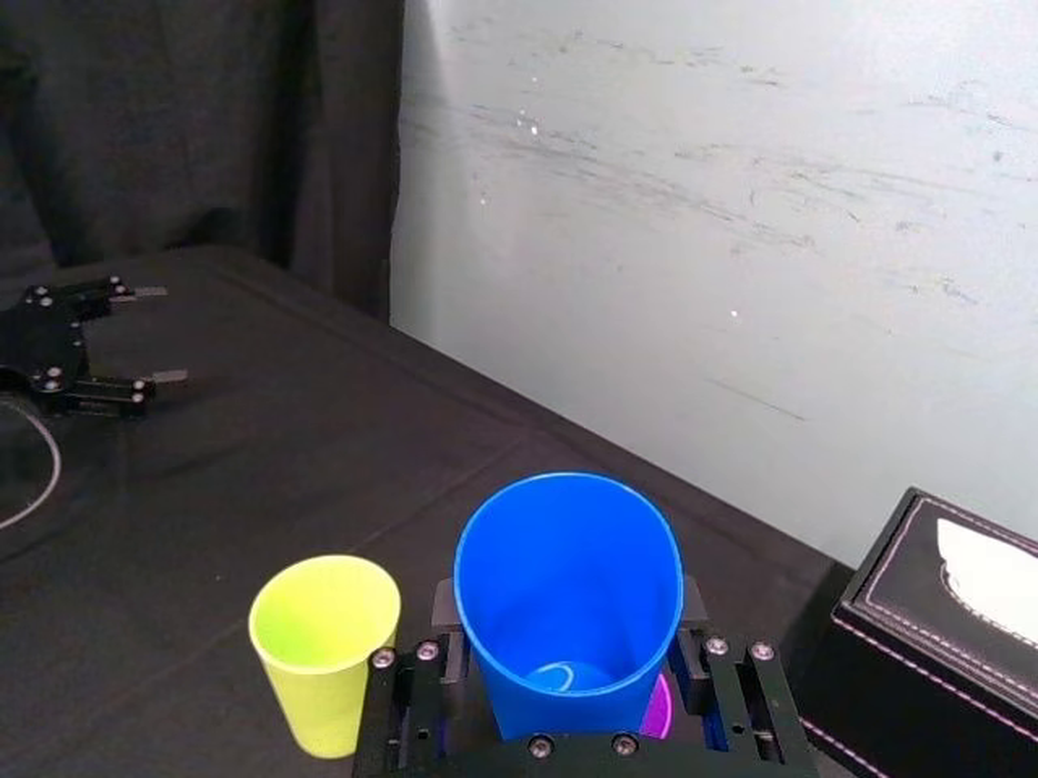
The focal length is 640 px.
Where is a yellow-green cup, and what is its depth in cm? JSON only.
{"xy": [325, 650], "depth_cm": 32.4}
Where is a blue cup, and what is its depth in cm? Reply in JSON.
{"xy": [566, 600], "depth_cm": 19.7}
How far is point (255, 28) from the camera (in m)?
0.742
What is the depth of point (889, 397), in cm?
63.6
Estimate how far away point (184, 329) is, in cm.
65.0
